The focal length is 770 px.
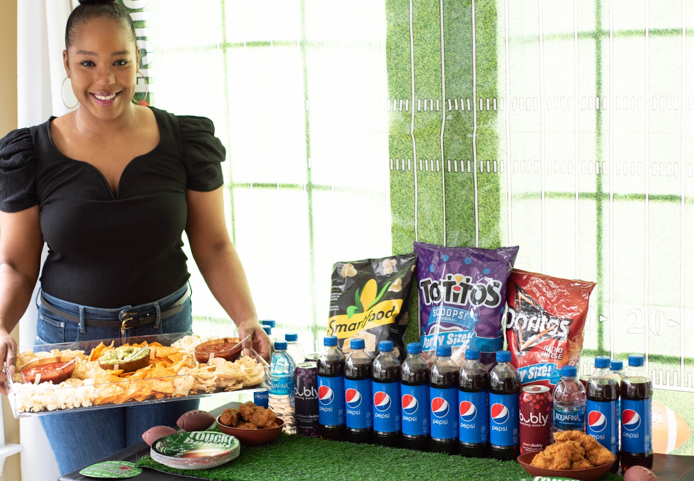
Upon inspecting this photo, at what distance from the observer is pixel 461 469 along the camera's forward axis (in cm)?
151

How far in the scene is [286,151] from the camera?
99.7 inches

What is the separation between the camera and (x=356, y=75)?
2361 mm

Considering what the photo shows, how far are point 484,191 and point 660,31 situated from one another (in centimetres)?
61

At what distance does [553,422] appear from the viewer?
5.09ft

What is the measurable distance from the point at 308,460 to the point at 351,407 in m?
0.17

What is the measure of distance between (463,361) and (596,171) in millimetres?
634

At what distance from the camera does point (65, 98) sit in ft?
8.89

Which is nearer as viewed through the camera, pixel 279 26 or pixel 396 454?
pixel 396 454

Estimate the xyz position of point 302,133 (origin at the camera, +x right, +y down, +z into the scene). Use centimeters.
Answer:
(-14, -35, 249)

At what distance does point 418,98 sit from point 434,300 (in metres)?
0.63

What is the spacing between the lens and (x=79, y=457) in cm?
186

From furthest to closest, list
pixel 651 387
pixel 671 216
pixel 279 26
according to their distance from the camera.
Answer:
pixel 279 26 > pixel 671 216 > pixel 651 387

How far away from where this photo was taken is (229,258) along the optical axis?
2.09 metres

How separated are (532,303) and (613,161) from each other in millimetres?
485

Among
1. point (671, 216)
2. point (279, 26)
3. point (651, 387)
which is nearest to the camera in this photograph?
point (651, 387)

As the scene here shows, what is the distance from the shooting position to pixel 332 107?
242cm

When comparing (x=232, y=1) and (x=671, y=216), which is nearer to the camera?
(x=671, y=216)

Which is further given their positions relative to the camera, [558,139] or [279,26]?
[279,26]

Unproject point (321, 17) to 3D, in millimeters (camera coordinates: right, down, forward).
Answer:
(-79, -696, 2411)

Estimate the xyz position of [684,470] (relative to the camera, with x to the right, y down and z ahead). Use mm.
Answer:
(658, 448, 1487)

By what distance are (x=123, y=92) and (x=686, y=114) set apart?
1404 mm

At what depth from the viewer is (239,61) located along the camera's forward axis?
2580 millimetres
